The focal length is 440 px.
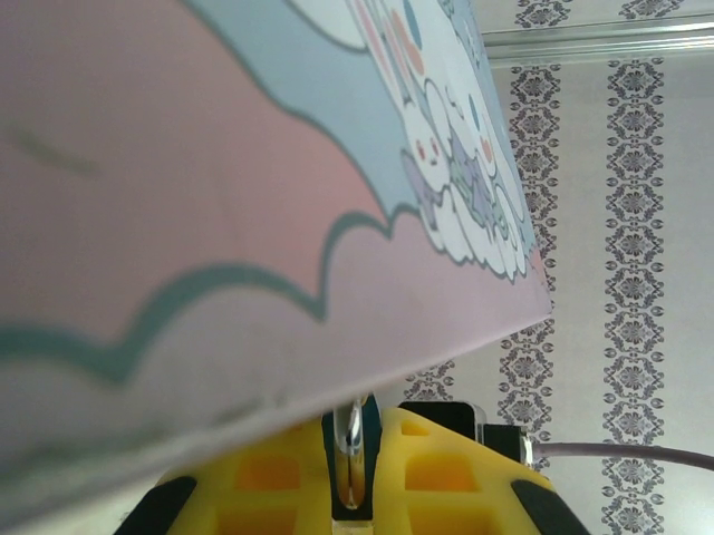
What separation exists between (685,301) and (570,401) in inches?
7.87

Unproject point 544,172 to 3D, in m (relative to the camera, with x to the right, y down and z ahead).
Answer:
(0.287, -0.146, 0.641)

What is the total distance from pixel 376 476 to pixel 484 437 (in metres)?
0.161

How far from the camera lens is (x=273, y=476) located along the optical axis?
7.1cm

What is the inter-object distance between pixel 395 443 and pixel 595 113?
709 mm

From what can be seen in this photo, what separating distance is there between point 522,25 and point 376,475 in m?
0.732

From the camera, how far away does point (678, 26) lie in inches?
23.49

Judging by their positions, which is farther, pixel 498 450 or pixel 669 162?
pixel 669 162

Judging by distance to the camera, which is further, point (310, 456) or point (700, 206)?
point (700, 206)

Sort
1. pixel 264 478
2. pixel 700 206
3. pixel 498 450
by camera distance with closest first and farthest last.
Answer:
1. pixel 264 478
2. pixel 498 450
3. pixel 700 206

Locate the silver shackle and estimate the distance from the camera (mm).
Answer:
(353, 451), 72 mm

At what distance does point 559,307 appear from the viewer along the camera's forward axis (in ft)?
2.006

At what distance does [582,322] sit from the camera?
0.602 metres

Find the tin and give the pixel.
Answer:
(279, 167)

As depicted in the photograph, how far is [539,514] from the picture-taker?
0.056 metres

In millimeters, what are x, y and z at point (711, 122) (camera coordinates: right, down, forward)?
(494, -204, 593)

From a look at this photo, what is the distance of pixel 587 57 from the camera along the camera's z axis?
641mm

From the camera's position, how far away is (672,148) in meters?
0.602

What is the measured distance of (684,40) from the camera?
23.69 inches
